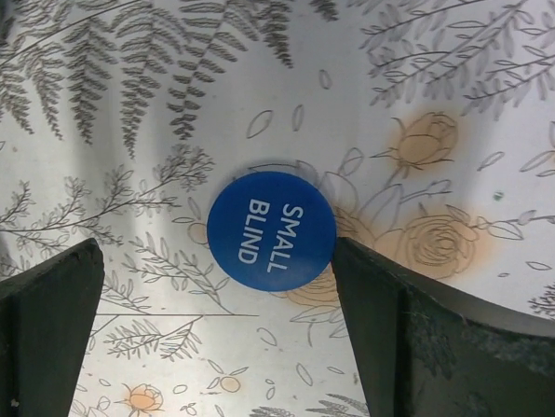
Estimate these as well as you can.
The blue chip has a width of 4.8 cm.
